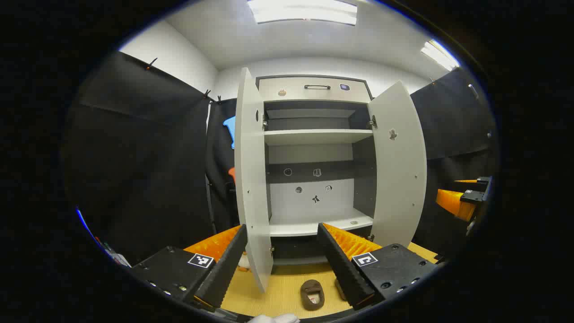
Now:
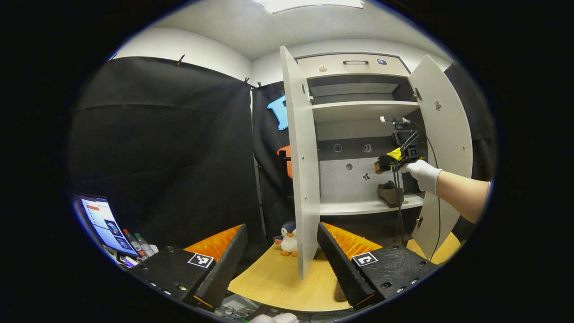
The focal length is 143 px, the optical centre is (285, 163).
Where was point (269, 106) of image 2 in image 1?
[225, 122]
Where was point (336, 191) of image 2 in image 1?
[285, 213]
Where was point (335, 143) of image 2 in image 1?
[285, 167]
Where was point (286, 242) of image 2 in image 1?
[242, 258]
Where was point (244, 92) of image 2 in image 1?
[202, 106]
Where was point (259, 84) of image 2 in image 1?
[219, 98]
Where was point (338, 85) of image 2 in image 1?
[295, 109]
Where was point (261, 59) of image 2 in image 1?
[228, 71]
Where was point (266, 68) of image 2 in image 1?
[229, 81]
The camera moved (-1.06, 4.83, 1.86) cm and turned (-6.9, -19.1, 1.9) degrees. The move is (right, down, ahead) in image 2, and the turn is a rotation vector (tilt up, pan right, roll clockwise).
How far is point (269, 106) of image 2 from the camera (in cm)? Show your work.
Same point in image 1: (225, 122)
Lens distortion: too large to triangulate
Depth ~ 141.2 cm
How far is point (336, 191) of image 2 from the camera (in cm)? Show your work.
Same point in image 1: (285, 213)
Lens distortion: too large to triangulate
Depth ~ 76.3 cm
